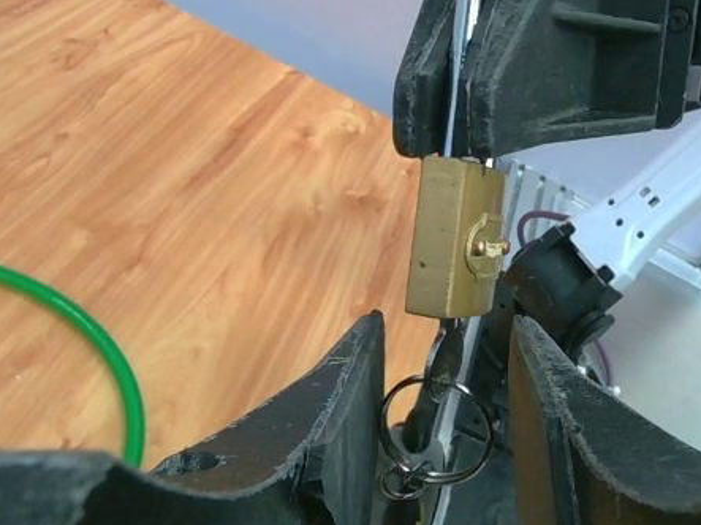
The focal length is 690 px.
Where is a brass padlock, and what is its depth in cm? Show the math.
Pixel: (450, 241)
Opposite edges: (450, 318), (470, 160)
Size in pixels = sqrt((470 - 450)**2 + (318 - 160)**2) = 159 px
True size ~ 2.6 cm
Distance from the camera = focal length * true size / size in pixels = 690 * 2.6 / 159 = 11.3 cm
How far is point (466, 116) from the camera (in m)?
0.108
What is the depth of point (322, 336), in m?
0.564
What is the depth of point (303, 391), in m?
0.099
